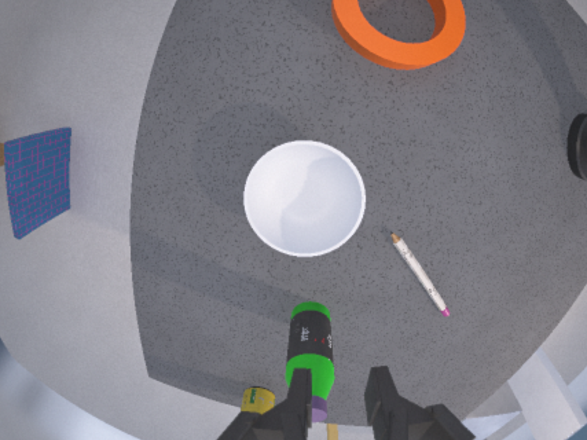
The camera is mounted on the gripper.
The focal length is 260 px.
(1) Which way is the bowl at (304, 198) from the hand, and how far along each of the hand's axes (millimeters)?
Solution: left 22 mm, then up 33 mm, then forward 163 mm
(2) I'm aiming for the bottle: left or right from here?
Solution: left
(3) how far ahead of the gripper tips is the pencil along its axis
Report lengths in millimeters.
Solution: 158 mm
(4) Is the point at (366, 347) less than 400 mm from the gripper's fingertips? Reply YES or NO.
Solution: YES
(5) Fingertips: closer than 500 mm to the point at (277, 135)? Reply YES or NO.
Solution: YES
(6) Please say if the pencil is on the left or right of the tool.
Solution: right
